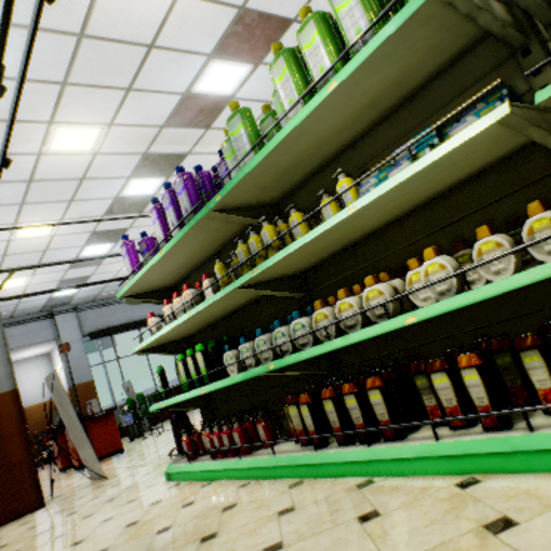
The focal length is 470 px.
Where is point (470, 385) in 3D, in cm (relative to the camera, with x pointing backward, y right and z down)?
(-211, 87, 49)

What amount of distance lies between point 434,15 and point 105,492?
573cm

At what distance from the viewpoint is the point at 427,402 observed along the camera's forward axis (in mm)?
2482

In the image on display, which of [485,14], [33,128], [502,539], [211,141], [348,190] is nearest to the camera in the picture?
[502,539]

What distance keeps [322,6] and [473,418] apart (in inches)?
240

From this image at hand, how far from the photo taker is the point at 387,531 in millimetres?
1864

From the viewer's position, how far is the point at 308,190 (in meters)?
3.41

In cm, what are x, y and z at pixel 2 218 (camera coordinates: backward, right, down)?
(-918, -523, -112)

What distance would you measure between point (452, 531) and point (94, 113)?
7.06 m

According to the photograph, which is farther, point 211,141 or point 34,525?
point 211,141

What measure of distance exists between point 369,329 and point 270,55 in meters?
5.89

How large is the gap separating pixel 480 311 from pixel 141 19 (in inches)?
204

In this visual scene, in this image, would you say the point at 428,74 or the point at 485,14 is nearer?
the point at 485,14

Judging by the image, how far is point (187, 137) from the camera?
854cm

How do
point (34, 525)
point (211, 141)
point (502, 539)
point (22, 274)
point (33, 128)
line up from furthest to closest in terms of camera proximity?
1. point (22, 274)
2. point (211, 141)
3. point (33, 128)
4. point (34, 525)
5. point (502, 539)

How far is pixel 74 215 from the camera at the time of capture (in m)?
10.1

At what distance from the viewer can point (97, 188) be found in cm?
931

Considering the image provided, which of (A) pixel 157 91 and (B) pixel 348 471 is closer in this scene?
(B) pixel 348 471

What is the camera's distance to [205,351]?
395 cm

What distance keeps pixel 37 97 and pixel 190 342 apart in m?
3.95

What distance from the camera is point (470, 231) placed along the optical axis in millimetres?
2523

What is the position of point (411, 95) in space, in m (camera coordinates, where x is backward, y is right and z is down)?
(-2.64, 0.77, -1.03)

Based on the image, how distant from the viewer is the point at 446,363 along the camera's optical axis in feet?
7.50
